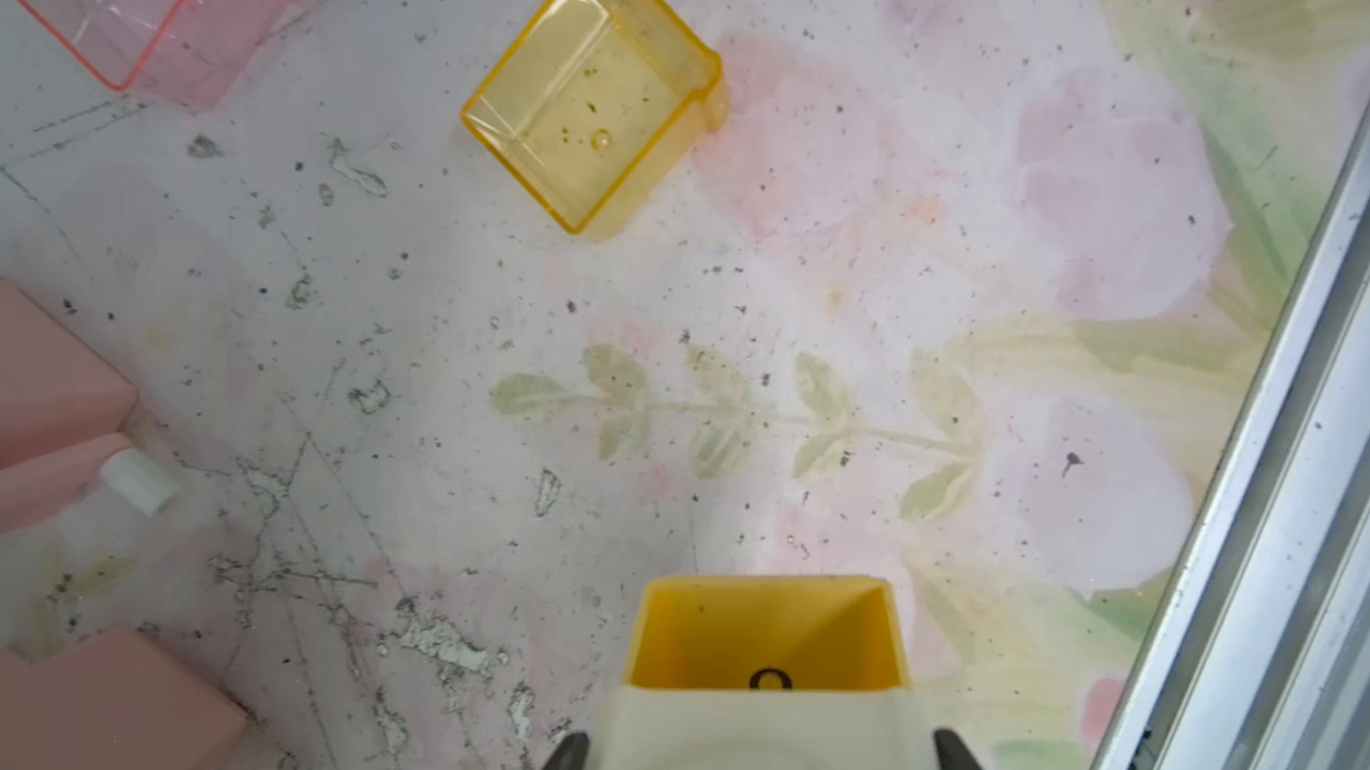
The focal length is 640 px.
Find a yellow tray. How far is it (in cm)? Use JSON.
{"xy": [604, 90], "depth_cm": 19.8}
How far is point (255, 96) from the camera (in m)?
0.20
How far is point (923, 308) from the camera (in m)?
0.20
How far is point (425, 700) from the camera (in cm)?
21.8
